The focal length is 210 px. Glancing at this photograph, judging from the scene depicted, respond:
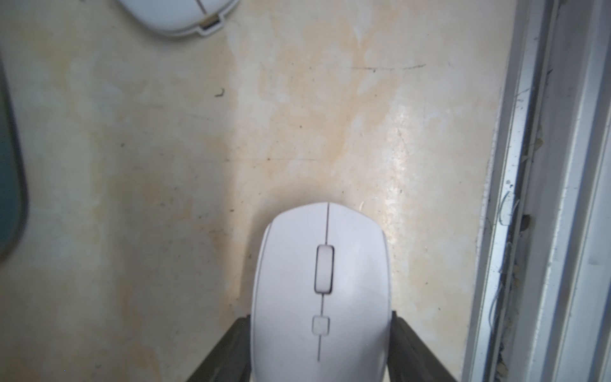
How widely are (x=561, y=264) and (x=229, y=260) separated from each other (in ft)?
0.58

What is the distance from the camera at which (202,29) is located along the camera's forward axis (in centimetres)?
9.2

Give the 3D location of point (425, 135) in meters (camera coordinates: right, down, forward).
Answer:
(0.056, -0.030, 0.105)

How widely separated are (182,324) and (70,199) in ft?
0.25

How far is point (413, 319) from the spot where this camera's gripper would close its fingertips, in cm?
5.9

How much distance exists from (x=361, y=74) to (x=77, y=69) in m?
0.12

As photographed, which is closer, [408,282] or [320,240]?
[320,240]

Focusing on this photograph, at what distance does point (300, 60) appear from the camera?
3.85 inches

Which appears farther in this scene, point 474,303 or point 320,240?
point 474,303

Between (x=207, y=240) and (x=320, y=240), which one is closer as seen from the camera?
(x=320, y=240)

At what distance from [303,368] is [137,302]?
8.9 cm

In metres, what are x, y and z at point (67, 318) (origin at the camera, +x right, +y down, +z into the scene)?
(-0.120, 0.053, 0.104)

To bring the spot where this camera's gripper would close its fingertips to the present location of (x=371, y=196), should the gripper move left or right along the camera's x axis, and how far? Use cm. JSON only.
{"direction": "right", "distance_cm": 3.0}

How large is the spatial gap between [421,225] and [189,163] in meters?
0.12

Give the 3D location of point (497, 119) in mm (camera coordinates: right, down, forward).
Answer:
(93, -38, 107)

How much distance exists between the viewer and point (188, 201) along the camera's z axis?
3.99 inches

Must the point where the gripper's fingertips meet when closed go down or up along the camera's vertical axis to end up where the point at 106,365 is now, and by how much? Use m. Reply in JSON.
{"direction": "down", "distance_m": 0.028}

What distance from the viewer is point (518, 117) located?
109 millimetres

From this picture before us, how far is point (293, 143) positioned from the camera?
0.10m

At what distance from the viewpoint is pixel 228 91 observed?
0.10 m

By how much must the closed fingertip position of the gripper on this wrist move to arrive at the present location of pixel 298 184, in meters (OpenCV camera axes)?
(-0.006, -0.057, 0.009)

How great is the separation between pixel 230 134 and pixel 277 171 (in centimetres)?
2.7

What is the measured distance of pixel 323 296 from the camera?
0.08 meters

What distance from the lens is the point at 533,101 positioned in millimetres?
108

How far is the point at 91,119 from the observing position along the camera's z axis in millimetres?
95
